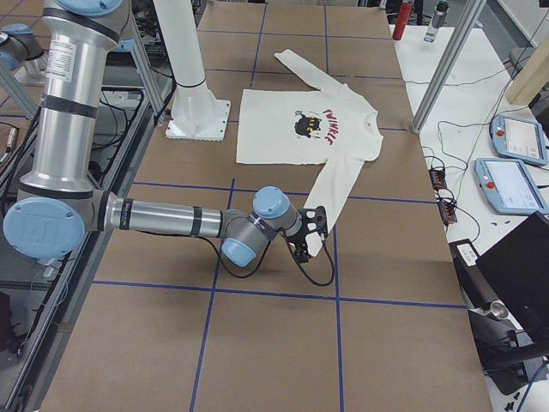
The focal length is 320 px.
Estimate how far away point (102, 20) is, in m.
0.529
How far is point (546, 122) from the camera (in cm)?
189.3
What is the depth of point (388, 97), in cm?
158.7
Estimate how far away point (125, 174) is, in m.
2.372
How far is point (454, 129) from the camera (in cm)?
161.5
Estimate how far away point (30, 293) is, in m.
1.730
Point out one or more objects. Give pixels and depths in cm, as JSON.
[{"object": "wooden beam", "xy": [533, 78], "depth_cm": 159.5}, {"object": "clear grey water bottle", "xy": [438, 16], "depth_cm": 197.5}, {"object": "small orange circuit board", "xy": [437, 175], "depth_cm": 138.1}, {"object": "red water bottle", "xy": [404, 14], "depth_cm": 196.9}]
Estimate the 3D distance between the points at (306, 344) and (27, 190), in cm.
78.2
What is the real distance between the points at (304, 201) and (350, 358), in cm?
55.7
